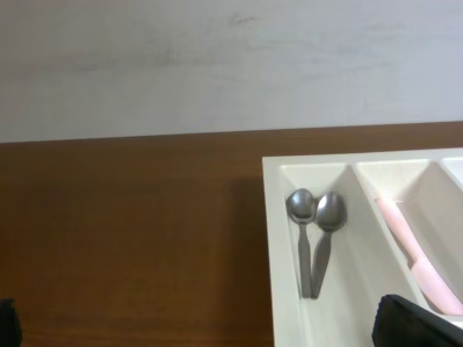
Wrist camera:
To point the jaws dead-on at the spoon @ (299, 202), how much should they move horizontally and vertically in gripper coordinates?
right 10.5 centimeters, down 11.9 centimeters
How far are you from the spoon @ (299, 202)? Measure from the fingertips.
roughly 31.9 centimeters
